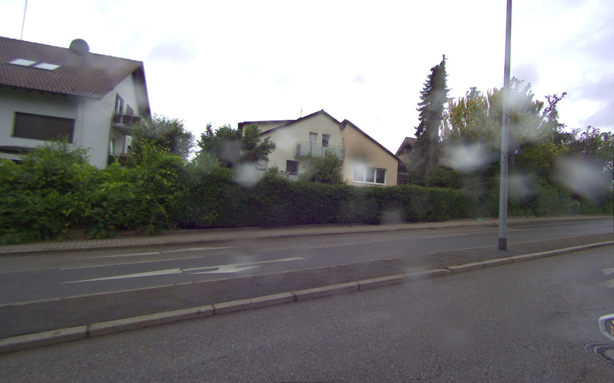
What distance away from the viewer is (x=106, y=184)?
39.2 feet

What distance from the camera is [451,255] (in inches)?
298

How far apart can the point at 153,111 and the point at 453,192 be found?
65.2 feet

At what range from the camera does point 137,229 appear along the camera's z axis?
12204 millimetres

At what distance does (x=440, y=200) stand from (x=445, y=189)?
0.91 metres

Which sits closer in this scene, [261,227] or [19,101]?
[261,227]

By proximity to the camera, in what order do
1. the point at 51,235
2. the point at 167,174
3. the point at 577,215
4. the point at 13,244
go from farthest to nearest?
the point at 577,215 → the point at 167,174 → the point at 51,235 → the point at 13,244

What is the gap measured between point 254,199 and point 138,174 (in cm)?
484

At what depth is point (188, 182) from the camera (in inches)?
519

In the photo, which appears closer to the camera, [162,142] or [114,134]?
[162,142]

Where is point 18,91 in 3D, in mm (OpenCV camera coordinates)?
(-16314, -5525, 17664)

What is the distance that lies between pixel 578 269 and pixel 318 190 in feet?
36.8

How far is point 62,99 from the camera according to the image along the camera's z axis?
18179 millimetres

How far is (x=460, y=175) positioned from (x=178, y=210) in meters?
21.2

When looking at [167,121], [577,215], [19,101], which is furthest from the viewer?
[577,215]

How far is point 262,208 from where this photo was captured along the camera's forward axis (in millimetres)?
14823

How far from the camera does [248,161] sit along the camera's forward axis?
79.3ft

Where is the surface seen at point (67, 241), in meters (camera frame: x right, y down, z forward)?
(-7.96, 1.51, 10.37)

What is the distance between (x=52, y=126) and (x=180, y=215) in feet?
38.7

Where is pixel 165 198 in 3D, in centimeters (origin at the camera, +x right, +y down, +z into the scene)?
(-574, 16, 1254)

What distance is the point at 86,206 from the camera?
36.6 ft

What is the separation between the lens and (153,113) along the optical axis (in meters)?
16.0

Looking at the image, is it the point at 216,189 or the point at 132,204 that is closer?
the point at 132,204
